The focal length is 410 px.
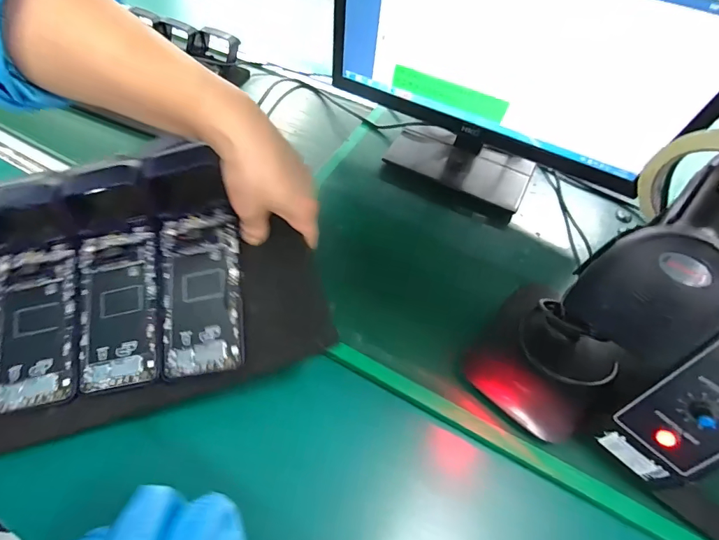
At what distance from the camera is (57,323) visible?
362mm

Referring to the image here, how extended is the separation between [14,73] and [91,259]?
0.585 feet

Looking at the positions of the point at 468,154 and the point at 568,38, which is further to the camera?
the point at 468,154

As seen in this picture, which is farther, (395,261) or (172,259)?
(395,261)

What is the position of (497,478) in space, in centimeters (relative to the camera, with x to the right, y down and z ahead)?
(18.6, 28.6, 58.2)

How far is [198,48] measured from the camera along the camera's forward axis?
77.3 centimetres

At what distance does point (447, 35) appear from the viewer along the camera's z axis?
0.524 m

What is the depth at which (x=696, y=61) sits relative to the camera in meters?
0.434

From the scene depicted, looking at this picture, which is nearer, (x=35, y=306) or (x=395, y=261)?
(x=35, y=306)

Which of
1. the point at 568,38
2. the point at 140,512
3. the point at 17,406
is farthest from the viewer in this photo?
the point at 568,38

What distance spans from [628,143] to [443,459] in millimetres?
482

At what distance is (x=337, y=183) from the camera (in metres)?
0.589

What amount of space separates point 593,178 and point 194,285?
502 millimetres

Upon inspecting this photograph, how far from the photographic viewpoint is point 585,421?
0.424 m

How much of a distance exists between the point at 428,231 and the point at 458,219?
0.189 ft

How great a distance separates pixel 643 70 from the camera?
462 millimetres

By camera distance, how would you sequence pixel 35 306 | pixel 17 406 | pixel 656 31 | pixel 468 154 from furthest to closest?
pixel 468 154 > pixel 656 31 > pixel 35 306 > pixel 17 406

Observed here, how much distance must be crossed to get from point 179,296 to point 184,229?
69 mm

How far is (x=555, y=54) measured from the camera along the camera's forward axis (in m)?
0.504

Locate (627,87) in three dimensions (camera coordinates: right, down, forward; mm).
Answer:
(292, -202, 483)

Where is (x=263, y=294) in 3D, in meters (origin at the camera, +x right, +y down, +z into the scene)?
(-0.092, 0.023, 0.374)

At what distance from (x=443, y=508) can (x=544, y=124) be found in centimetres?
54.8

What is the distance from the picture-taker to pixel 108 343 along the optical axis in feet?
1.168
